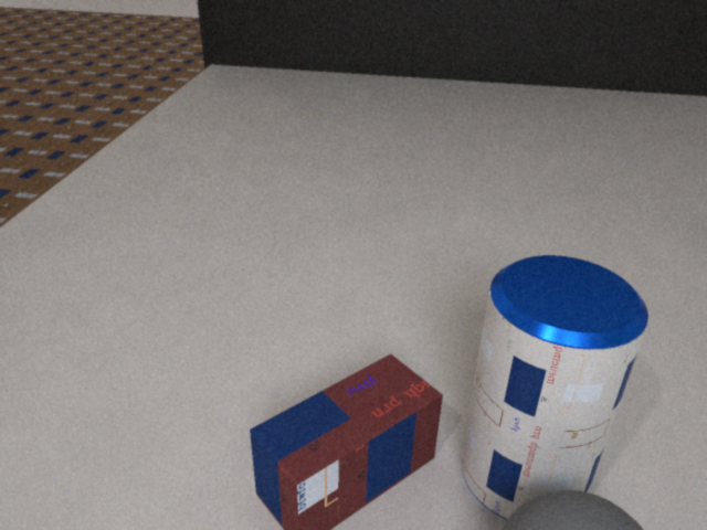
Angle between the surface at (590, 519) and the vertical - 82°
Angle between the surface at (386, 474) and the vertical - 0°
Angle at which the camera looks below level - 33°
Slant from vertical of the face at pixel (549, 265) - 90°
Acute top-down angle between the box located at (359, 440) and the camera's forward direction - 51°
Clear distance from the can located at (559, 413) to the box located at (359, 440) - 1.4cm
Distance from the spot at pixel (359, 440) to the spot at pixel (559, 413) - 9.0cm
